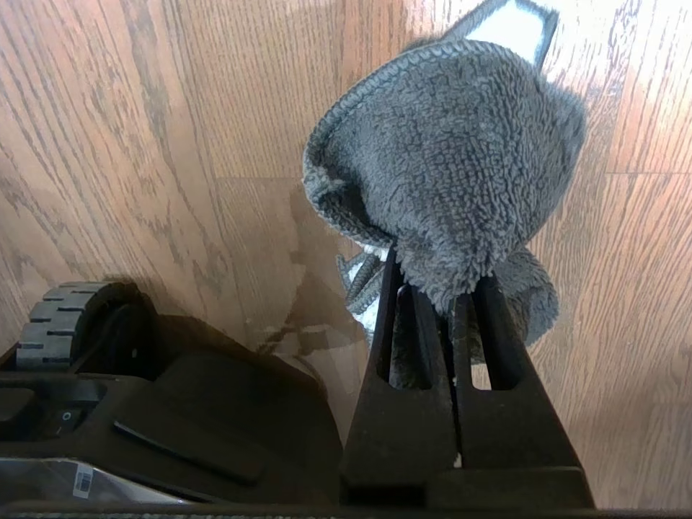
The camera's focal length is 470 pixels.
Physically, the wheel seen at x=93, y=316 is about 12 cm in length.
In this image, the depth of the wheel seen at x=93, y=316 is roughly 44 cm.
